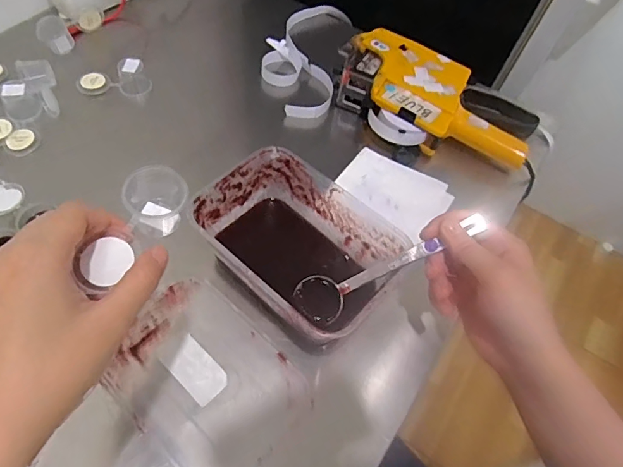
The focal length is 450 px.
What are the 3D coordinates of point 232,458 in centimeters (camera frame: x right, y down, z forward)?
(-6.1, 17.1, 33.2)

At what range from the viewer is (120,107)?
1.732 feet

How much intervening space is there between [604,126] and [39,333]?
1.43 metres

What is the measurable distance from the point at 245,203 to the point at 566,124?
1.26 meters

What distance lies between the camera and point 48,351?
0.19 m

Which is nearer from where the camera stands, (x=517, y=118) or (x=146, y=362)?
(x=146, y=362)

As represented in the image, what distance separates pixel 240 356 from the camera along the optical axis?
37.5 centimetres

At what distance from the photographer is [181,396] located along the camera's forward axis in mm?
350

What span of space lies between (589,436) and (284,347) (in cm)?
22.8

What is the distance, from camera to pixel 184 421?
0.34m

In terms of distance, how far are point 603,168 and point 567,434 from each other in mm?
1229

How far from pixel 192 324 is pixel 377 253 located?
0.17 metres

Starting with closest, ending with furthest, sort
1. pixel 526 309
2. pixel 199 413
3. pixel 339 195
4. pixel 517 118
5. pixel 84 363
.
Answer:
pixel 84 363 → pixel 526 309 → pixel 199 413 → pixel 339 195 → pixel 517 118

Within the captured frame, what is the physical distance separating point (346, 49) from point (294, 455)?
44.6 centimetres

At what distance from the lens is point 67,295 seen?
0.20 meters

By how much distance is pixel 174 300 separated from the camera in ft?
1.29

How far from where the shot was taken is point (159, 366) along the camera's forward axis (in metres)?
0.36

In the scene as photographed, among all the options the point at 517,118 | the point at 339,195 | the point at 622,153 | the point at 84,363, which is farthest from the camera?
the point at 622,153

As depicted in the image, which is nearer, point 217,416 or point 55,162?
point 217,416

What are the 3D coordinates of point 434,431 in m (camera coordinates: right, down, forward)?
(0.274, 0.453, 1.040)

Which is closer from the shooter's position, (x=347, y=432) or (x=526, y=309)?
(x=526, y=309)

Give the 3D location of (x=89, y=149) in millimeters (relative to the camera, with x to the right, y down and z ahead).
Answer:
(-266, -99, 512)

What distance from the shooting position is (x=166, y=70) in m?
0.72
